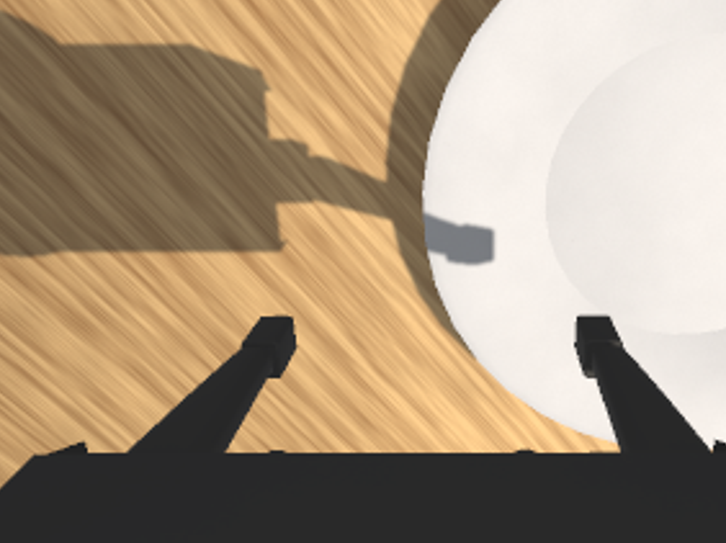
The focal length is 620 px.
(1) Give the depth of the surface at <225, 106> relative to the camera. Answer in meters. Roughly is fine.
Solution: 0.21 meters.
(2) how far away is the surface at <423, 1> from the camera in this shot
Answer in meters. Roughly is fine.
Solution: 0.18 meters.
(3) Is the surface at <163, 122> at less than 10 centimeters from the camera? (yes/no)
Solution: No.
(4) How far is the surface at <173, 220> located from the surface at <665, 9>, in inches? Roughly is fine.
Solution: 7 inches.
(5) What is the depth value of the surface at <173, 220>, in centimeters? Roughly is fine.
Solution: 22 centimeters.
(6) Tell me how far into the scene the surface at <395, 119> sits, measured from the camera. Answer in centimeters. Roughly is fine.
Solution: 20 centimeters.
